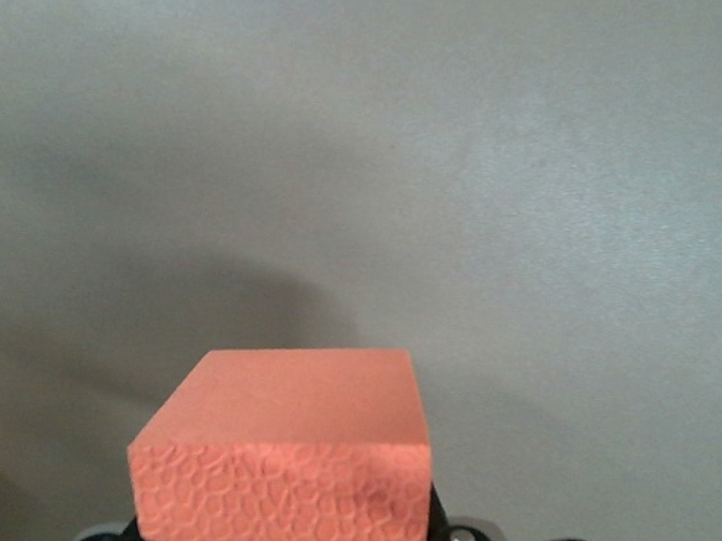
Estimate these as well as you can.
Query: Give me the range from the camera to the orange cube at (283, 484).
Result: Along the camera's viewing axis, the orange cube at (283, 484) is 0.105 m out.
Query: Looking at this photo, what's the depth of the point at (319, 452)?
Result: The estimated depth of the point at (319, 452) from the camera is 0.104 m.
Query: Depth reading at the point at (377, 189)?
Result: From the viewpoint of this photo, the point at (377, 189) is 0.225 m away.
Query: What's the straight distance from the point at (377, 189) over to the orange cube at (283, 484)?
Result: The Euclidean distance from the point at (377, 189) to the orange cube at (283, 484) measures 0.141 m.
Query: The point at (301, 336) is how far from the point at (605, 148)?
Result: From the point at (605, 148) to the point at (301, 336) it is 0.141 m.
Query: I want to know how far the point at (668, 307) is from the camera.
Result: As far as I can tell, the point at (668, 307) is 0.232 m from the camera.
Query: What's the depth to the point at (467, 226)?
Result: The depth of the point at (467, 226) is 0.227 m.
